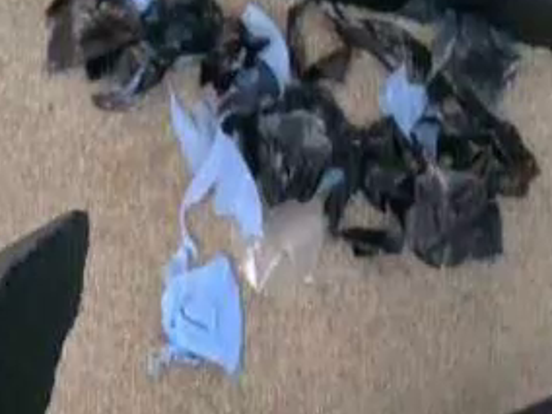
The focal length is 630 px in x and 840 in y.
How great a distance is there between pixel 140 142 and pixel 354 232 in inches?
6.41

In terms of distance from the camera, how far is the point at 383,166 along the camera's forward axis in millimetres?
482

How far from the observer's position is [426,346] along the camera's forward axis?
0.455 m

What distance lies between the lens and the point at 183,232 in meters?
0.437

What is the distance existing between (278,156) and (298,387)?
125mm

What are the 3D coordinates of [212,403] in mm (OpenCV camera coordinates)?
(-40, 96, 404)

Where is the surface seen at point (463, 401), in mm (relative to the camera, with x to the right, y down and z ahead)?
(136, 106, 446)

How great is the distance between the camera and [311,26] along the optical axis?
0.520 meters

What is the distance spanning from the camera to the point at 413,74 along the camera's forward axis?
20.29 inches

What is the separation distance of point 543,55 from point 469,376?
0.831 ft

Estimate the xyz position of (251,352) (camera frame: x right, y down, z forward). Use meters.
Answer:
(-0.015, 0.075, 0.422)

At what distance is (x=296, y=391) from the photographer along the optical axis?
1.381ft

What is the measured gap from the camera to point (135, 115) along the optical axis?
1.495ft

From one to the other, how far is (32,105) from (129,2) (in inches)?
3.69

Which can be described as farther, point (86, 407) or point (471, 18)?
point (471, 18)

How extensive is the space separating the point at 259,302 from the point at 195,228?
5.9 cm

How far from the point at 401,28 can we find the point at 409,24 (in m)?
0.011

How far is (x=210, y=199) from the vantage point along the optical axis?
44.8cm

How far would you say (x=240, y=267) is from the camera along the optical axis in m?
0.437
